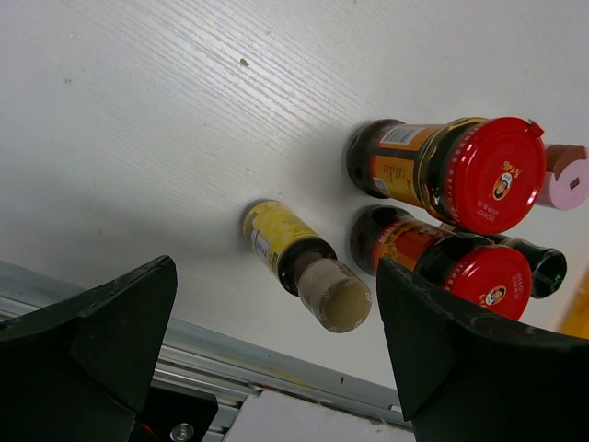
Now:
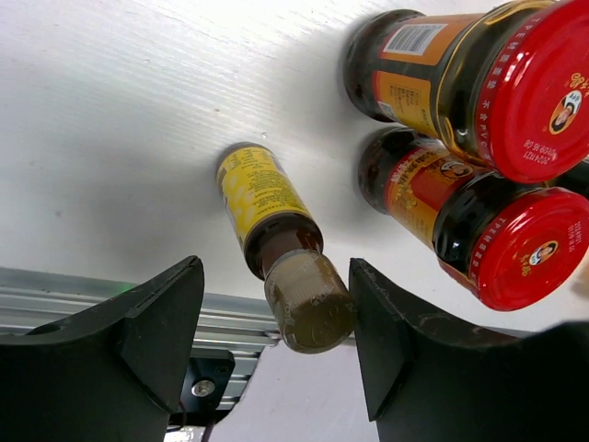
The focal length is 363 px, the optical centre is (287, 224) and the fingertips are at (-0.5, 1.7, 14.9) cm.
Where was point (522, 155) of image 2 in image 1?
[476, 211]
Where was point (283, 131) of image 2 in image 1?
[296, 194]
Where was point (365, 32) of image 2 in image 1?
[366, 130]
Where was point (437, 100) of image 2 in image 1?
[419, 172]
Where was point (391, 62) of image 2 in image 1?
[385, 149]
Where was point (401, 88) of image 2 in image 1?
[392, 166]
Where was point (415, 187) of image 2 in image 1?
[398, 245]
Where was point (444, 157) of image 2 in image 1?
[420, 225]
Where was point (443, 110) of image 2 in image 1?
[422, 179]
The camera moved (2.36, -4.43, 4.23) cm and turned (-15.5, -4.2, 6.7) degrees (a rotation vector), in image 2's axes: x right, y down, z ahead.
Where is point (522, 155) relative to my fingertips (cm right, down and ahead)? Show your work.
Match in image 1: (476, 211)
Lens distortion: small
Corrected for the turn = (476, 211) rotated by (15.5, 4.2, -6.7) degrees = (515, 80)
Parallax in y = 80 − 155 = -75 px
Pixels from centre = 80 − 224 = -144 px
Depth = (focal length × move down − pixels from centre × move ahead) ÷ parallax = (363 × (-4.43) − (-144) × 4.23) ÷ (-75) = (-1608.09 − (-609.12)) ÷ (-75) = -998.97 ÷ (-75) = 13.3 cm
Right of the camera = (x − centre x) × depth ÷ focal length = (522 − 287) × 13.3 ÷ 363 = 8.6 cm
Down from the camera = (y − centre y) × depth ÷ focal length = (155 − 224) × 13.3 ÷ 363 = -2.5 cm
From the fingertips = (right, down, depth) − fingertips = (8.6, -2.5, 13.3) − (-0.5, 1.7, 14.9) = (9.1, -4.2, -1.6) cm
Between the fingers? no
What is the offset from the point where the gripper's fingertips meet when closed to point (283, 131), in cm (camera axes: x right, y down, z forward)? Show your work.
Match in image 1: (296, 194)
Lens distortion: small
Corrected for the turn = (296, 194) rotated by (15.5, 4.2, -6.7) degrees = (314, 88)
Parallax in y = 88 − 131 = -43 px
Pixels from centre = 88 − 224 = -136 px
Depth = (focal length × move down − pixels from centre × move ahead) ÷ parallax = (363 × (-4.43) − (-136) × 4.23) ÷ (-43) = (-1608.09 − (-575.28)) ÷ (-43) = -1032.81 ÷ (-43) = 24.0 cm
Right of the camera = (x − centre x) × depth ÷ focal length = (283 − 287) × 24.0 ÷ 363 = -0.3 cm
Down from the camera = (y − centre y) × depth ÷ focal length = (131 − 224) × 24.0 ÷ 363 = -6.1 cm
From the fingertips = (right, down, depth) − fingertips = (-0.3, -6.1, 24.0) − (-0.5, 1.7, 14.9) = (0.2, -7.8, 9.1) cm
Between the fingers? no
